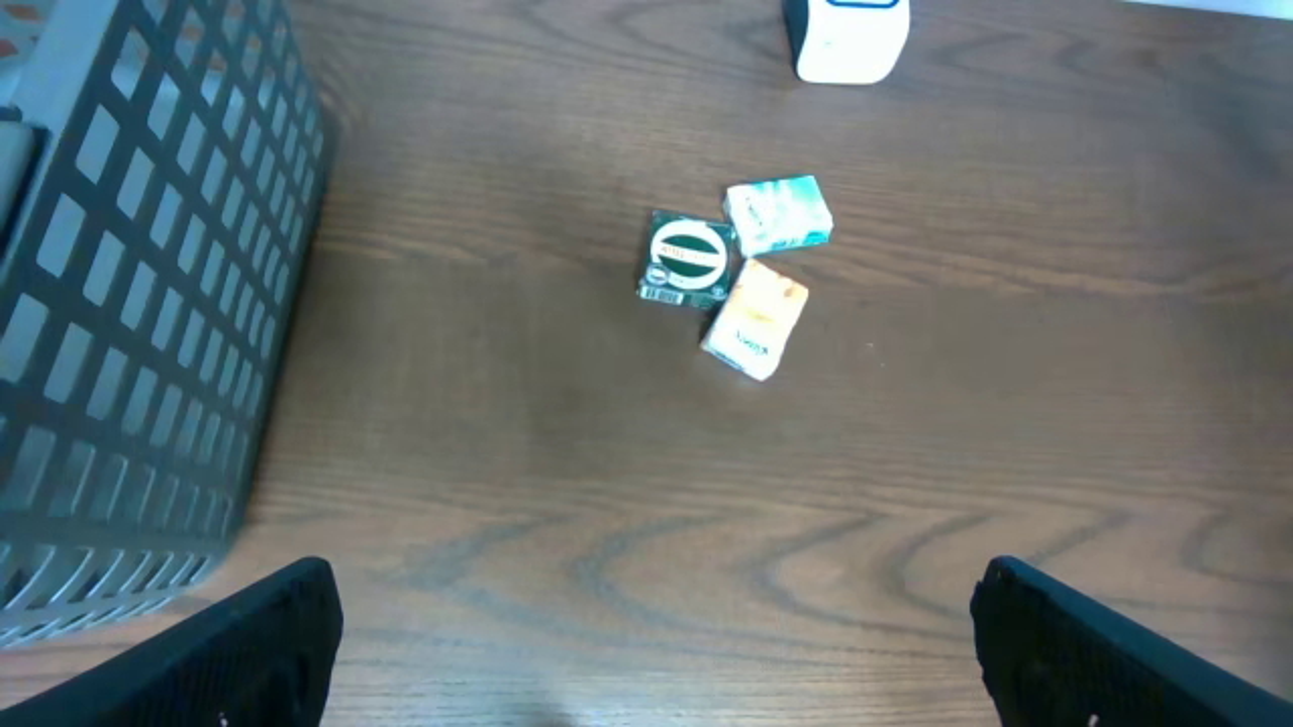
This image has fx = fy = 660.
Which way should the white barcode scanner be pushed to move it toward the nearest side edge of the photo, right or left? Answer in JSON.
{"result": "right"}
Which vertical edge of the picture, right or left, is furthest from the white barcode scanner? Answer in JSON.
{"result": "left"}
